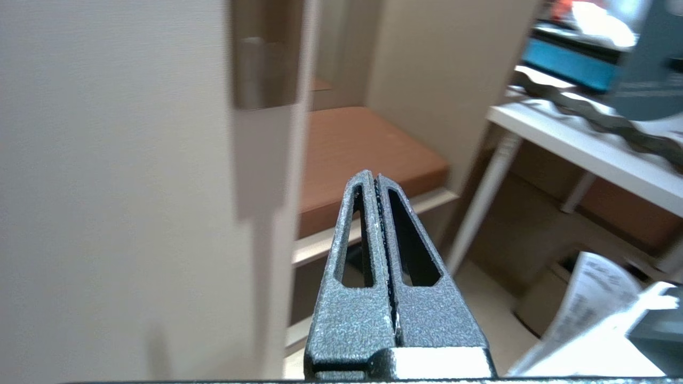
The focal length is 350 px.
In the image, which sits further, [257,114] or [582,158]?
[582,158]

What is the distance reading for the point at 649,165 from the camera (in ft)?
2.429

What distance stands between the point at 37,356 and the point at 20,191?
0.712 feet

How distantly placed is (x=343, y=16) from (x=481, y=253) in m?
1.088

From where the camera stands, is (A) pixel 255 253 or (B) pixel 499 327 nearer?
(A) pixel 255 253

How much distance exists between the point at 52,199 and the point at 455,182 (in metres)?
0.977

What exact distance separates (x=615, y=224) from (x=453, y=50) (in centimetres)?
141.0

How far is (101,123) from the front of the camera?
30.2cm

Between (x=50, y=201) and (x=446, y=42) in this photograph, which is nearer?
(x=50, y=201)

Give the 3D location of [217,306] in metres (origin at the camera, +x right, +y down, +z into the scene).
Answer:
(-0.193, 0.168, 0.535)

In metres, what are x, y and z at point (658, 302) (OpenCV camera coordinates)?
(0.242, 0.080, 0.264)

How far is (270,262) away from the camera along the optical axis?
55.9 centimetres

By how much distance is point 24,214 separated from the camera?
30.4 centimetres

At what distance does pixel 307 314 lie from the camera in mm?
1063

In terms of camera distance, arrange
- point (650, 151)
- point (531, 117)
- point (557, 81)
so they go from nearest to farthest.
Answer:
point (650, 151)
point (531, 117)
point (557, 81)

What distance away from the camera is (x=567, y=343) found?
37.2 centimetres

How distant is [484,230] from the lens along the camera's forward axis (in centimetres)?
161.8

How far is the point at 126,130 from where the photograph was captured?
1.046 feet

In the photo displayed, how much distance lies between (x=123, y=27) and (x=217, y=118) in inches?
4.53

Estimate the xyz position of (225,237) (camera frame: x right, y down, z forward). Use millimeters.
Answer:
(-157, 53, 468)

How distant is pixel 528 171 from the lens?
6.454 ft

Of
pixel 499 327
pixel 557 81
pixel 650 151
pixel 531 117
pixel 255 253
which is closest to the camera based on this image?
pixel 255 253

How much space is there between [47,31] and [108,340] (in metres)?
0.364
